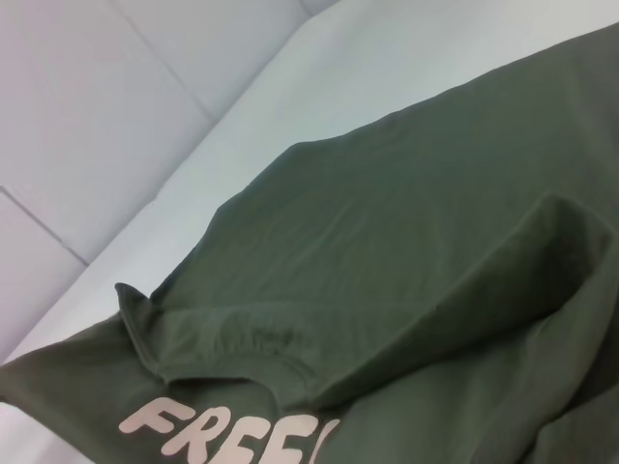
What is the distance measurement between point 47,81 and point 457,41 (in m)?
0.67

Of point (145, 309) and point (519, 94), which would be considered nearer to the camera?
point (519, 94)

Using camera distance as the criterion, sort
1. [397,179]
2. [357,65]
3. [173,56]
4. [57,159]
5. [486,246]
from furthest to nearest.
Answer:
[173,56] > [57,159] > [357,65] > [397,179] > [486,246]

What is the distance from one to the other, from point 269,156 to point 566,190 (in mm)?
487

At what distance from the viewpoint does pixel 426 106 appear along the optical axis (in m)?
0.58

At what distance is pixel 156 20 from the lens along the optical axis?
111.6 centimetres

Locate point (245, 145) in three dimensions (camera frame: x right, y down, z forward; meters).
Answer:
(-0.108, -0.139, 0.912)

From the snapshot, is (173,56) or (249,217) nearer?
(249,217)

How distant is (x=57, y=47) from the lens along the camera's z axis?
0.98 metres

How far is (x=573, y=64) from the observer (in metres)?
0.46

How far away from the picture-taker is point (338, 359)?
0.38m

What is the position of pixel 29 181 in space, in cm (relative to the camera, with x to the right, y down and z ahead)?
(-45.4, -8.5, 94.2)

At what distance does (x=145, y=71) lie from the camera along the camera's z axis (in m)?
1.09

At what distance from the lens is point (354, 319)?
398 mm

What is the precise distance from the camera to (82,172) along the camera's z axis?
100.1 centimetres

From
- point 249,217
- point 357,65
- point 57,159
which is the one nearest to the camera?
point 249,217

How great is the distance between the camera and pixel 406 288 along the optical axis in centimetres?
39.4

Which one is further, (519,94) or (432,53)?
(432,53)

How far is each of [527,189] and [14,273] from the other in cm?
81.1

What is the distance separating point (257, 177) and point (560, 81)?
38.7 centimetres

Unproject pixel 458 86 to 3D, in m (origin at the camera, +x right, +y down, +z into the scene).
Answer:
(0.139, -0.143, 0.569)

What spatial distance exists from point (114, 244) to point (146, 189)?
0.476ft

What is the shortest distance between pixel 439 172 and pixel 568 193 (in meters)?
0.13
